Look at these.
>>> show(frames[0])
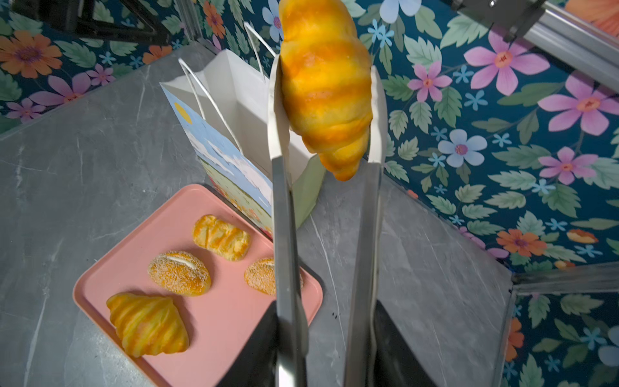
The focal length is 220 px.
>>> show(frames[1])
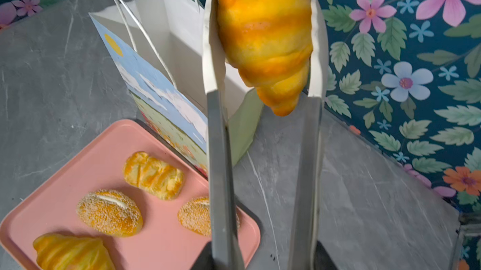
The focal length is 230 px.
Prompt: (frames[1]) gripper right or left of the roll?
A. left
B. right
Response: B

